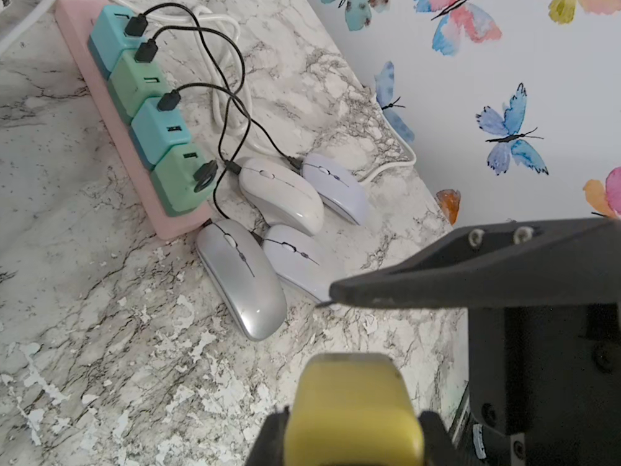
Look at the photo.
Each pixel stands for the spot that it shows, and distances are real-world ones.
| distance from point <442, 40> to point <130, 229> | 0.561 metres. |
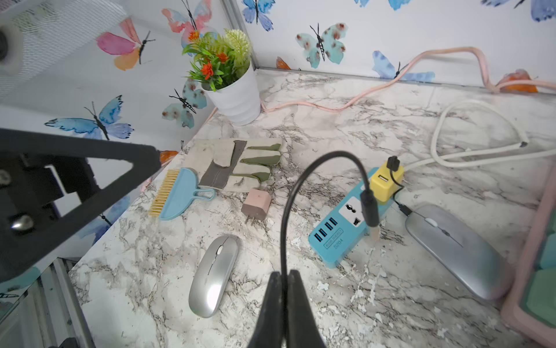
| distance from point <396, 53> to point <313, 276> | 0.467 metres. |
